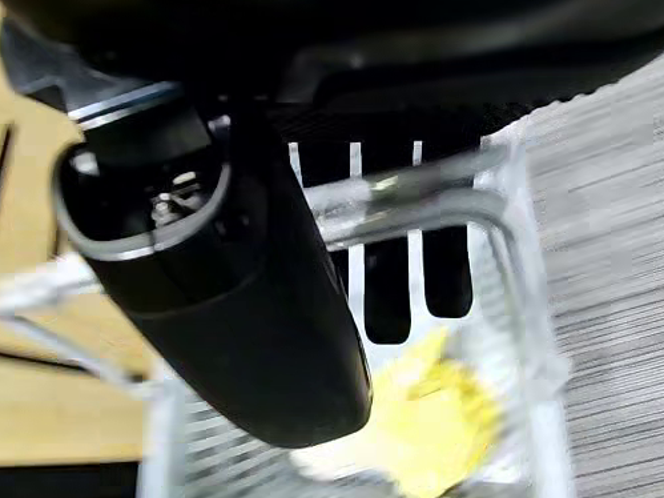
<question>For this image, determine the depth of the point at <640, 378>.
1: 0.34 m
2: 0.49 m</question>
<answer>2</answer>
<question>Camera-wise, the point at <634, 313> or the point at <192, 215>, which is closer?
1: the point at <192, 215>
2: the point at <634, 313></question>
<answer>1</answer>
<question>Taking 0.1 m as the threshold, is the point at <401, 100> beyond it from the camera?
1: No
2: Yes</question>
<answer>1</answer>
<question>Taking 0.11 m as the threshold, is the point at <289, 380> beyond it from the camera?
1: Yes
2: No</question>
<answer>2</answer>
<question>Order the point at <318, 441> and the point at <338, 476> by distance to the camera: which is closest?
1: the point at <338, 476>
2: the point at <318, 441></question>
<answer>2</answer>
